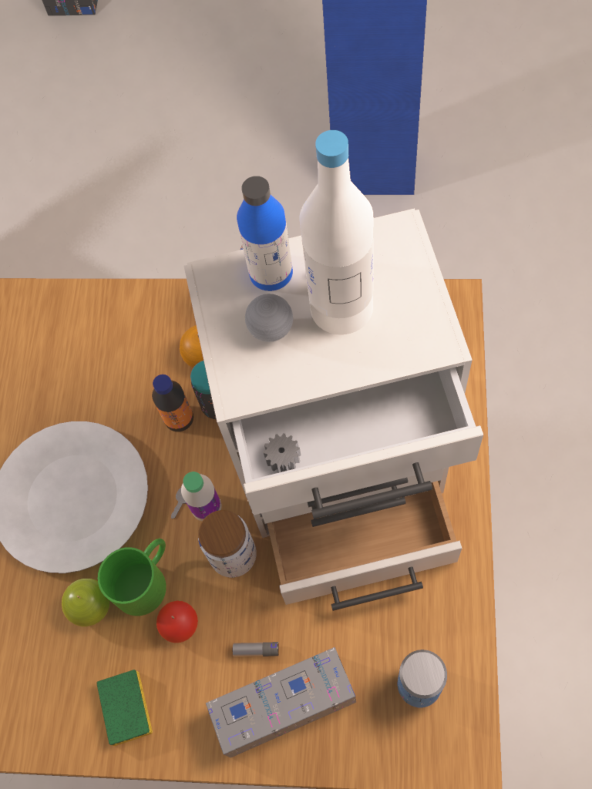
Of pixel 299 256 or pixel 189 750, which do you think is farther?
pixel 189 750

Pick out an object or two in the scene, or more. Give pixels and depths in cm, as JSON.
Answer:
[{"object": "mug", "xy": [133, 579], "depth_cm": 150.0}, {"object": "battery", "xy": [255, 649], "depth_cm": 142.3}]

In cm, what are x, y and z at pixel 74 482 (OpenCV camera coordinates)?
(-37.5, 14.9, 157.7)

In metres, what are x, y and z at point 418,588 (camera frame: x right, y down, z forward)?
(0.186, 0.293, 1.408)

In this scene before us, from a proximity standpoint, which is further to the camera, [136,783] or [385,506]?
[136,783]

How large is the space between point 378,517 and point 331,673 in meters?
0.27

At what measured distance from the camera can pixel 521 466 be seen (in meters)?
2.34

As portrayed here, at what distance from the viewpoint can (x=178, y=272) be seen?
2.66 m

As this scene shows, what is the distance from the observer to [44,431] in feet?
5.26

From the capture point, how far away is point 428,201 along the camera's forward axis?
2.69m

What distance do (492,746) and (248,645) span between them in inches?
15.29

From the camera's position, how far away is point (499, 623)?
2.18 meters

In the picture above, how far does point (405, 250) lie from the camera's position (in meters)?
1.15

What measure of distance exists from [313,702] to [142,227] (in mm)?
1745

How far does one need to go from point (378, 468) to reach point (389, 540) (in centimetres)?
43.7

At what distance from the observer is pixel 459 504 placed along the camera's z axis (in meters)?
1.51

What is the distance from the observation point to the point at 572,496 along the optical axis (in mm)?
2298

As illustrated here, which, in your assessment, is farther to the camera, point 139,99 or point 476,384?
point 139,99
